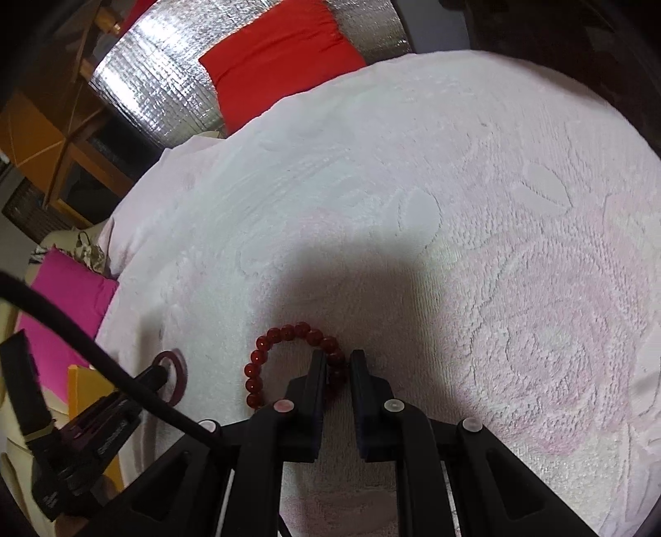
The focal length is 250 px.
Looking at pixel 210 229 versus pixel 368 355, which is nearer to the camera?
pixel 368 355

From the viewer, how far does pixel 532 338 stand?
94 millimetres

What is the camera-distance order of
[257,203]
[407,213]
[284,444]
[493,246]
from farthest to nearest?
[257,203]
[407,213]
[493,246]
[284,444]

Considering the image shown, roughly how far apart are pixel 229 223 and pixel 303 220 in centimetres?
10.2

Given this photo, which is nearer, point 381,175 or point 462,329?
point 462,329

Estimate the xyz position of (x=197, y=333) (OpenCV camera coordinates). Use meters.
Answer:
(-0.117, 0.036, 0.192)

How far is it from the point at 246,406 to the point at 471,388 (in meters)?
0.130

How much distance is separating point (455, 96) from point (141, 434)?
19.85 inches

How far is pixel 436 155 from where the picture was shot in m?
0.165

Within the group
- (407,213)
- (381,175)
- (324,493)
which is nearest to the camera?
(324,493)

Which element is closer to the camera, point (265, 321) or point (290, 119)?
point (265, 321)

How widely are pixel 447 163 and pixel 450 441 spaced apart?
0.579 ft

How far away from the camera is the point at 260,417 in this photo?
0.238ft

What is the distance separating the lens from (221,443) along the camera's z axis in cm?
6.2

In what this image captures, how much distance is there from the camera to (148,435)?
7.02 inches

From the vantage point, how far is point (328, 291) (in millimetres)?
153

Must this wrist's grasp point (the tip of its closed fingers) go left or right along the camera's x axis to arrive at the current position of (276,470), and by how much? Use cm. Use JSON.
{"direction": "left", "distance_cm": 1.7}

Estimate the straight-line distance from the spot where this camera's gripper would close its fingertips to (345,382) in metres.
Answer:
0.012

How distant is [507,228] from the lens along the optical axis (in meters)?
0.121

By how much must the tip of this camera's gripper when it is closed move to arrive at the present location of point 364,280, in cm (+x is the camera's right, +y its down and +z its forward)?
(1.6, -4.3, 1.7)

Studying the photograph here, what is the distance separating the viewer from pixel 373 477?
0.318ft

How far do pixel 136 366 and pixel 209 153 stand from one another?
17.15 inches

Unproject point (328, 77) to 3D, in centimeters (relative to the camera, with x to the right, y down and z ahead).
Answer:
(-1.5, -50.8, 44.4)

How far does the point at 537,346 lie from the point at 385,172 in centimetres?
15.6

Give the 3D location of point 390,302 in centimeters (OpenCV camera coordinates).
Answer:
(3.0, 0.6, 13.4)

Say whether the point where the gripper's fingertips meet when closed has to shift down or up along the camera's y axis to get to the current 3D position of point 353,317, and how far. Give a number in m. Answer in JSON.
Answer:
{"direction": "up", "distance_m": 0.022}

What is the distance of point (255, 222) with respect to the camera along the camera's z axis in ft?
0.716
